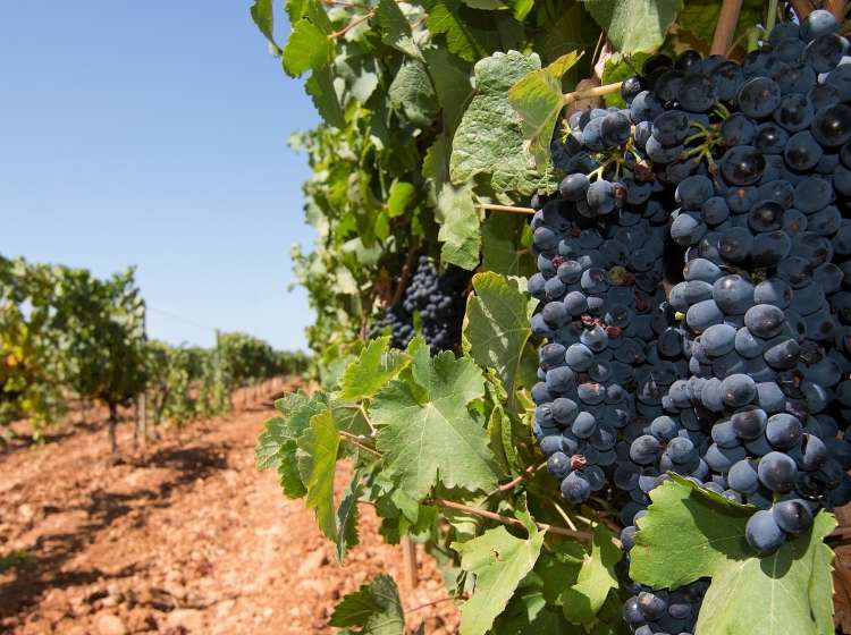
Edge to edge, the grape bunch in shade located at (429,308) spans 4.0 inches.
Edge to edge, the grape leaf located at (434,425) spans 4.8 inches.
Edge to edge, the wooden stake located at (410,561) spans 1.1 inches.
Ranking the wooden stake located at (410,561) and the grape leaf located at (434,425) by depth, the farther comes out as the wooden stake.
